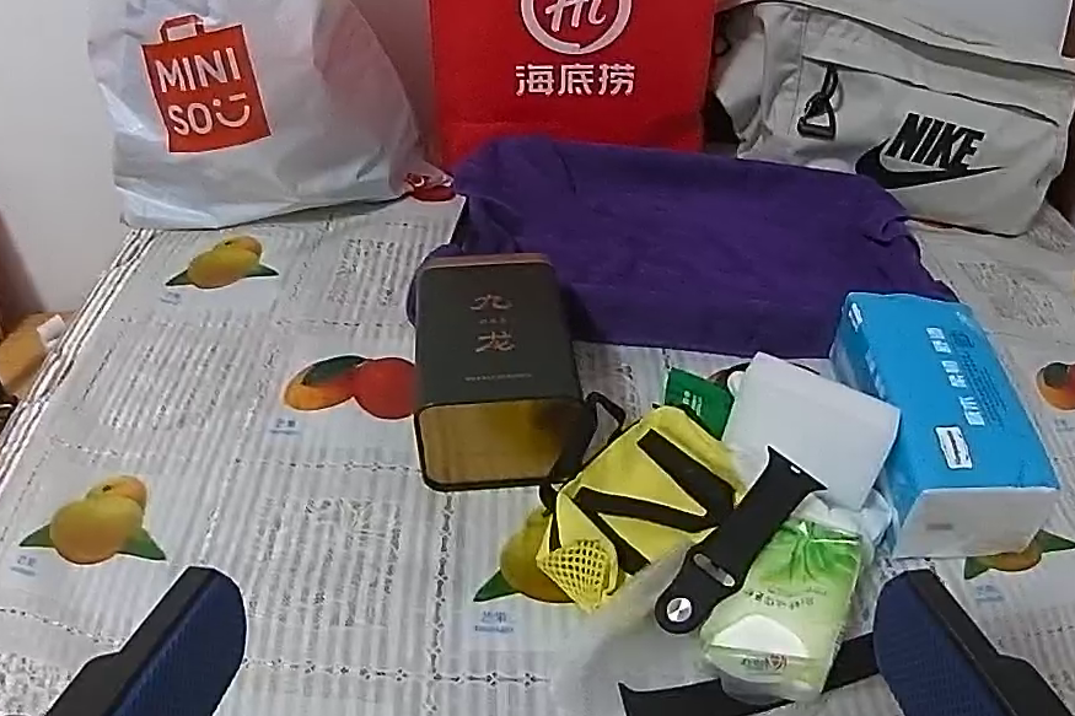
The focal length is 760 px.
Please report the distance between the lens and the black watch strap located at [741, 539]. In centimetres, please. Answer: 31.3 cm
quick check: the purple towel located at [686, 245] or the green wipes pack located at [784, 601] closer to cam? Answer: the green wipes pack
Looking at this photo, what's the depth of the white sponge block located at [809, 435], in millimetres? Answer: 350 mm
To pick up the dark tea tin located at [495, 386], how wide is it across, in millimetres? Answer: 75 mm
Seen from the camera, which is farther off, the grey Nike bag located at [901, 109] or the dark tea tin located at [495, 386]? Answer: the grey Nike bag
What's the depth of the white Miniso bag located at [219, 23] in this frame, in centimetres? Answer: 42.9 cm
